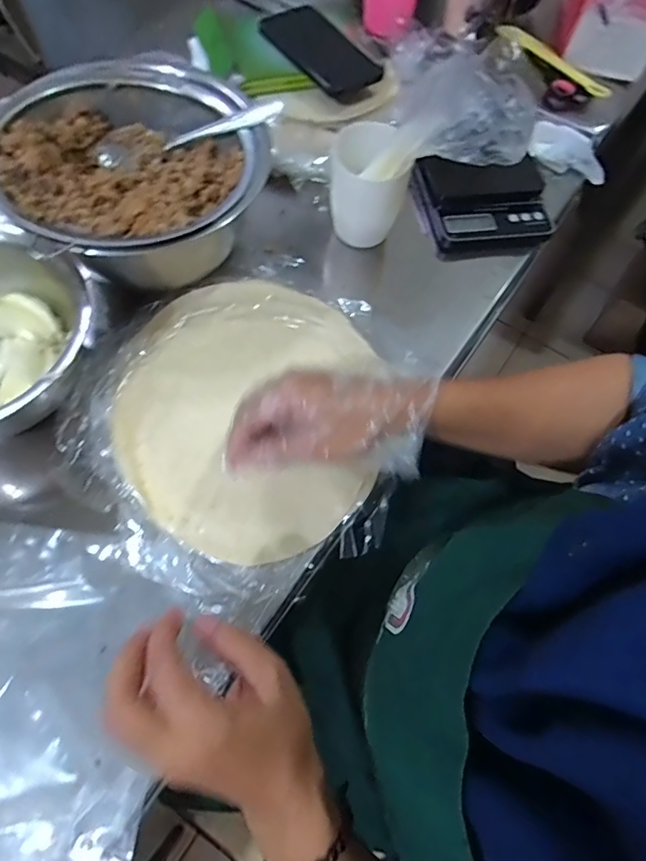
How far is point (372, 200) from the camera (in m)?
0.445
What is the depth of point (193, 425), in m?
0.403
